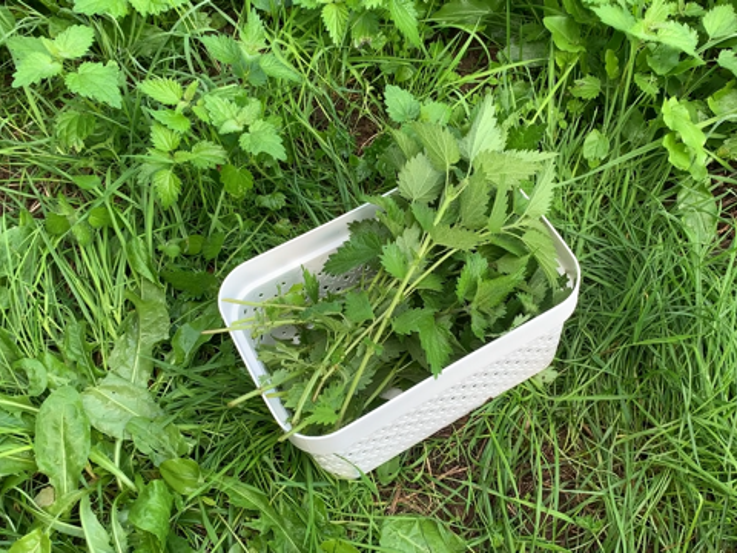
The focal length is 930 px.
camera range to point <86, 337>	0.872 m
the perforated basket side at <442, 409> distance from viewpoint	0.811 m
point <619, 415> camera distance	0.875 m
